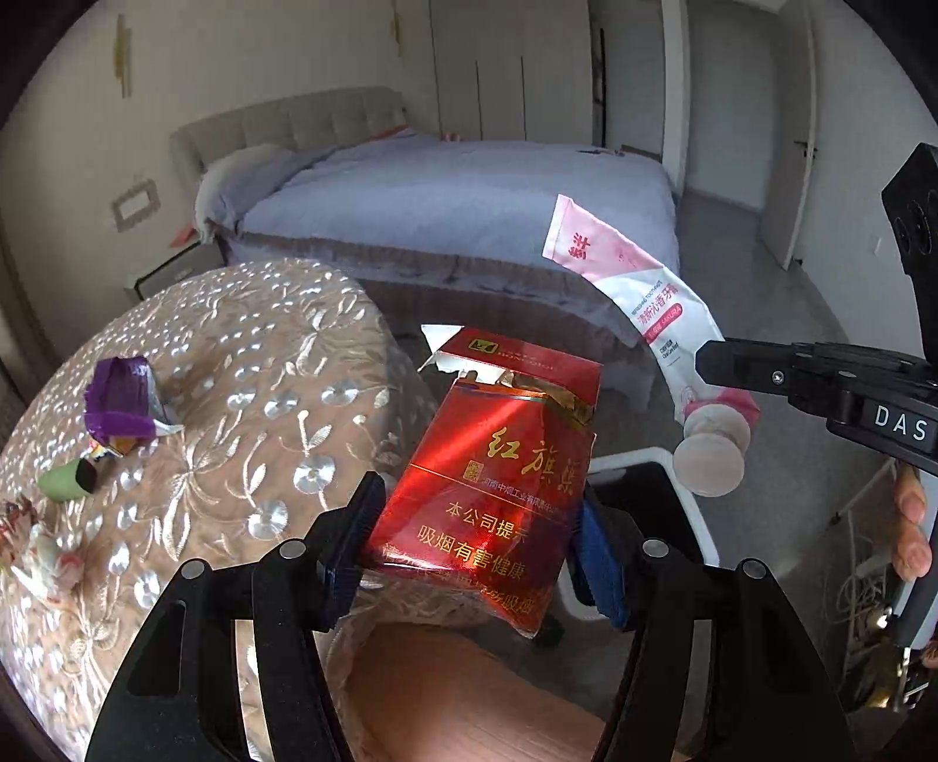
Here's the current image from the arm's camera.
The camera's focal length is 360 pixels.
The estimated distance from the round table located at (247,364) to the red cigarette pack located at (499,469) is 10 inches.
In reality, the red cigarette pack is 2 inches wide.
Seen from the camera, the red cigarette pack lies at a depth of 4 inches.
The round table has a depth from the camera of 10 inches.
